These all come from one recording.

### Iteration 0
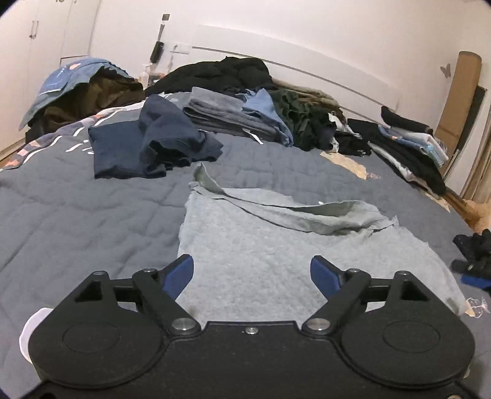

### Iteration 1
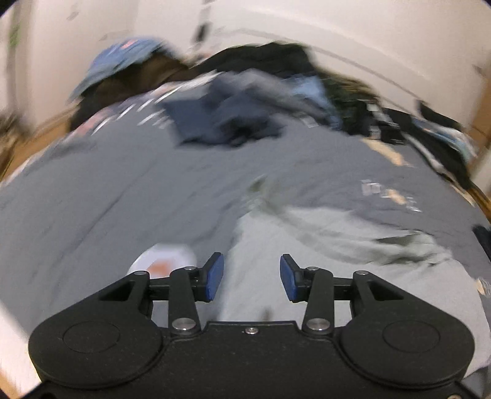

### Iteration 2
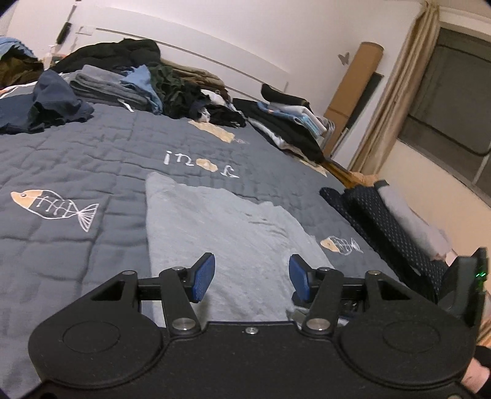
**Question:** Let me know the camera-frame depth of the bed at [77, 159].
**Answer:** 30.6 cm

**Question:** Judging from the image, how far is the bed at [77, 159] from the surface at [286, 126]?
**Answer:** 97.9 cm

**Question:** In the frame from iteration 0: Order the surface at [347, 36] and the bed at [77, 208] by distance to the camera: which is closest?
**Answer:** the bed at [77, 208]

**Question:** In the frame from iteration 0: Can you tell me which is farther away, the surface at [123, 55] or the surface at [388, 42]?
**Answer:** the surface at [123, 55]

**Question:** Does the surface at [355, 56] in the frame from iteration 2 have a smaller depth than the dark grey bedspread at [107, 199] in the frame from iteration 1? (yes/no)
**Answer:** no

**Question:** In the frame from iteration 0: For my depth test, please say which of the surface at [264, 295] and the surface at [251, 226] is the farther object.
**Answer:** the surface at [251, 226]

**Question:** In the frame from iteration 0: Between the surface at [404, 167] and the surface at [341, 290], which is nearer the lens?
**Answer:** the surface at [341, 290]

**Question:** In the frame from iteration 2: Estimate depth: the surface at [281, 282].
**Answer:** 26.5 cm

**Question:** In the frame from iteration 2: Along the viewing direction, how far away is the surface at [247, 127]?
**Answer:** 124.8 cm

